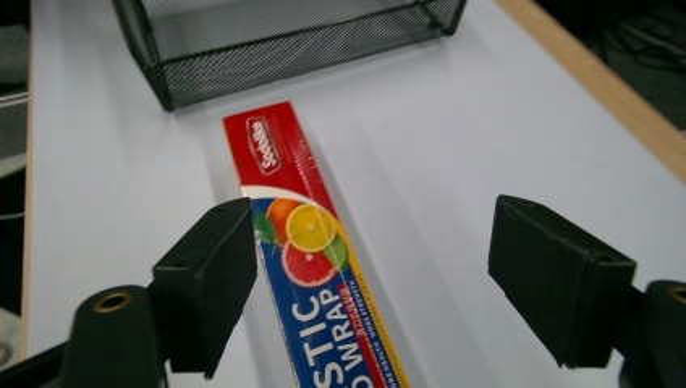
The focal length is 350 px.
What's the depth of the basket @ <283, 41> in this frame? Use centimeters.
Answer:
~29.7 centimeters
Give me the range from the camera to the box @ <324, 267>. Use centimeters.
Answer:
~19.5 centimeters
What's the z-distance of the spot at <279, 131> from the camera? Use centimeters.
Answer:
~24.5 centimeters
